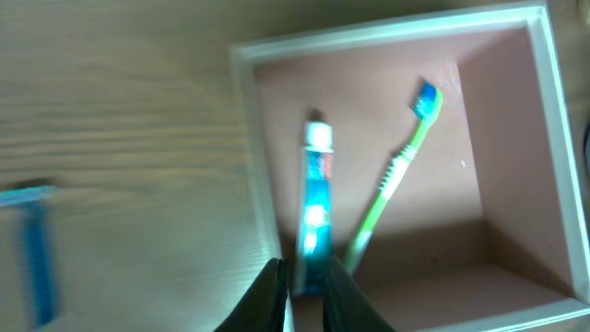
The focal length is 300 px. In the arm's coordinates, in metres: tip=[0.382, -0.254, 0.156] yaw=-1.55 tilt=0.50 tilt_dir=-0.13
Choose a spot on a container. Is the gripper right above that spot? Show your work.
Container: at (474, 266)
Going straight down, the gripper lands at: (280, 212)
Error right in the picture: about 0.175 m
Error up in the picture: about -0.050 m
Picture right, in the arm's axes = (cos(yaw), sin(yaw)) = (cos(-1.55), sin(-1.55)) = (0.021, -1.000)
Picture up, in the arm's axes = (-sin(yaw), cos(yaw)) = (1.000, 0.021)
Move = error right * picture right + error up * picture up = 0.175 * (0.021, -1.000) + (-0.050) * (1.000, 0.021) = (-0.046, -0.176) m
Goal = tip + move = (0.382, -0.254) + (-0.046, -0.176) = (0.336, -0.430) m
Distance to move = sqrt((-0.046)^2 + (-0.176)^2) = 0.182 m
Lined up (within 0.02 m)? 0.182 >= 0.02, so no
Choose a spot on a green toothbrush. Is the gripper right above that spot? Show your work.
Green toothbrush: at (429, 100)
Going straight down, the gripper lands at: (280, 212)
Error right in the picture: about 0.133 m
Error up in the picture: about 0.100 m
Picture right, in the arm's axes = (cos(yaw), sin(yaw)) = (cos(-1.55), sin(-1.55)) = (0.021, -1.000)
Picture up, in the arm's axes = (-sin(yaw), cos(yaw)) = (1.000, 0.021)
Move = error right * picture right + error up * picture up = 0.133 * (0.021, -1.000) + 0.100 * (1.000, 0.021) = (0.103, -0.131) m
Goal = tip + move = (0.382, -0.254) + (0.103, -0.131) = (0.485, -0.385) m
Distance to move = sqrt(0.103^2 + (-0.131)^2) = 0.167 m
Lined up (within 0.02 m)? 0.167 >= 0.02, so no
